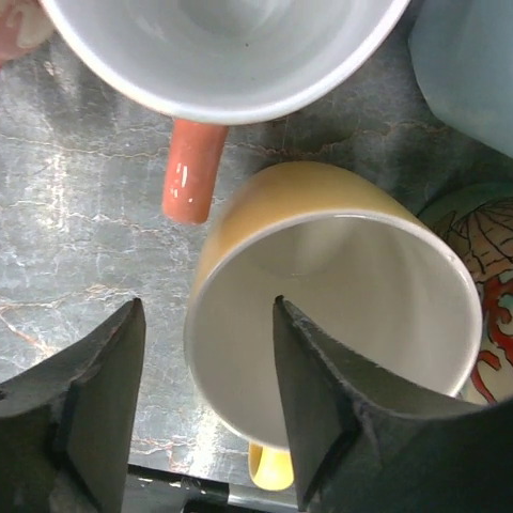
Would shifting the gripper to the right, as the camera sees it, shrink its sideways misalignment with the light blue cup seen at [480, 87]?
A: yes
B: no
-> A
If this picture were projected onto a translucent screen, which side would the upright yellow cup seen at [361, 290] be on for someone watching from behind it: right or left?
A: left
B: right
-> A
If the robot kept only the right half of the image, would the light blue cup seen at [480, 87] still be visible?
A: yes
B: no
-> A
